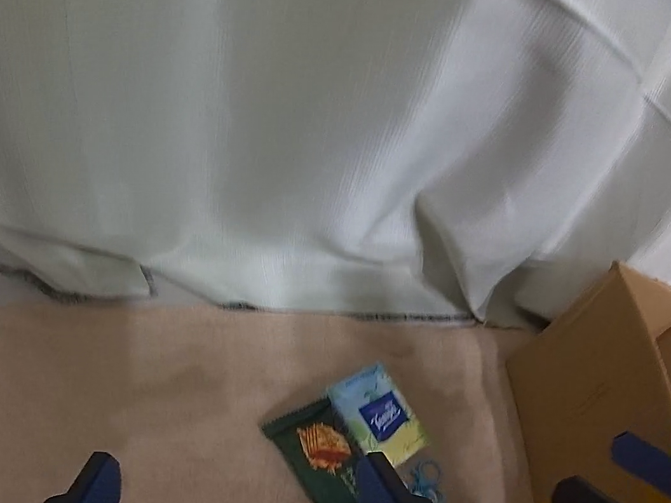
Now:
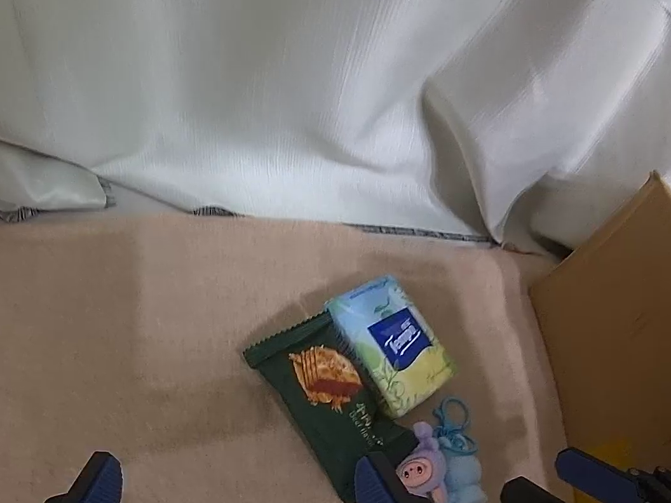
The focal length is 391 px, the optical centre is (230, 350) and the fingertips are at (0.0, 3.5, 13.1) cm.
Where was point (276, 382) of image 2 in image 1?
[286, 450]
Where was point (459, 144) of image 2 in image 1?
[445, 245]
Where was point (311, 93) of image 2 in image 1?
[322, 210]
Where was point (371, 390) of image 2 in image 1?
[360, 457]
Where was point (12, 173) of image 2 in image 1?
[70, 265]
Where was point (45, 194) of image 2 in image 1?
[98, 283]
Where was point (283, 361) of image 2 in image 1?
[292, 434]
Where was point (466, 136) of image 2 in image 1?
[451, 240]
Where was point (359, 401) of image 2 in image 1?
[349, 465]
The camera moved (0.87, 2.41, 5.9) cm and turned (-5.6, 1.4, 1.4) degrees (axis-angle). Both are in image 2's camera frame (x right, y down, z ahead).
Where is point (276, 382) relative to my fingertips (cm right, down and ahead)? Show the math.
Match in image 1: (286, 450)
Lens distortion: too large to triangulate
Estimated depth ≈ 20.0 cm
Right of the camera = (x − centre x) × depth ÷ focal length = (276 − 230) × 20.0 ÷ 391 = 2.4 cm
Down from the camera = (y − centre y) × depth ÷ focal length = (382 − 350) × 20.0 ÷ 391 = 1.6 cm
From the fingertips = (right, down, depth) − fingertips = (2.4, 1.6, 20.0) − (0.0, 3.5, 13.1) = (2.4, -1.9, 6.9) cm
Between the fingers? no
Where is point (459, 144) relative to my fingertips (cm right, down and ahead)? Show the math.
Match in image 1: (445, 245)
Lens distortion: too large to triangulate
Estimated depth ≈ 20.5 cm
Right of the camera ≈ 15.6 cm
Down from the camera ≈ -14.0 cm
From the fingertips = (right, down, depth) − fingertips = (15.6, -14.0, 20.5) − (0.0, 3.5, 13.1) = (15.6, -17.5, 7.4) cm
Between the fingers? no
